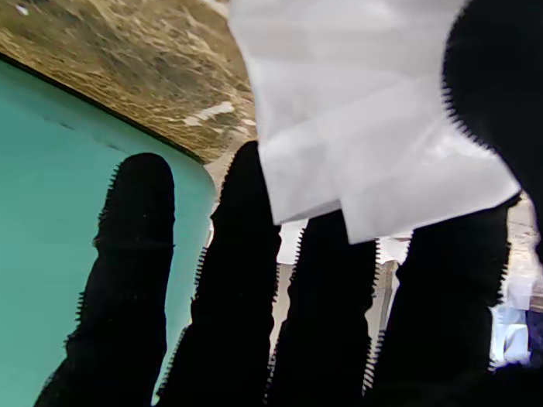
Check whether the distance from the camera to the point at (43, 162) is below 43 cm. yes
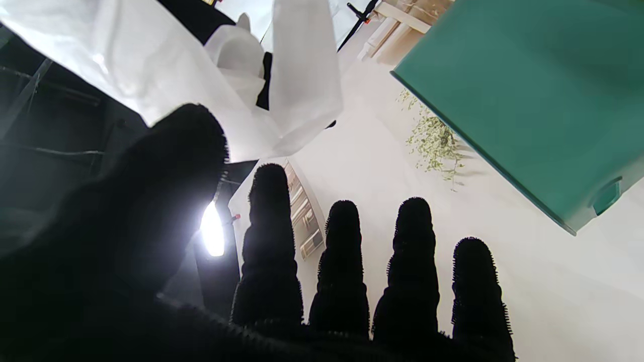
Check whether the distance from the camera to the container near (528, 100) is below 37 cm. yes
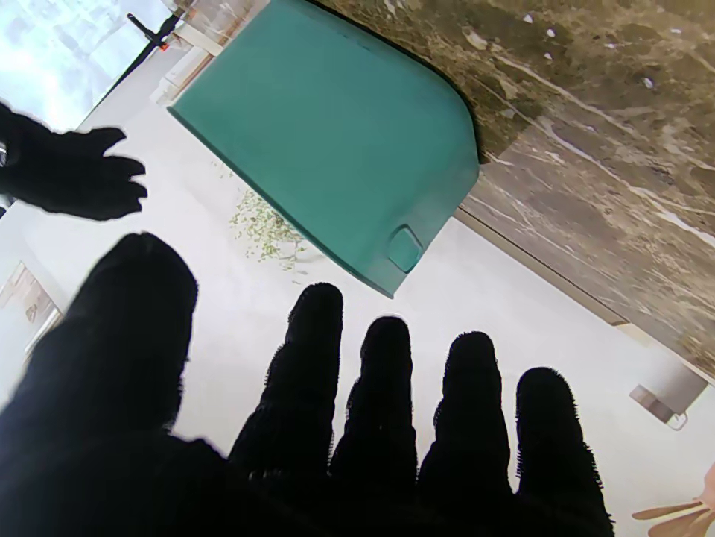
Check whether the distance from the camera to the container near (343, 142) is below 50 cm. yes
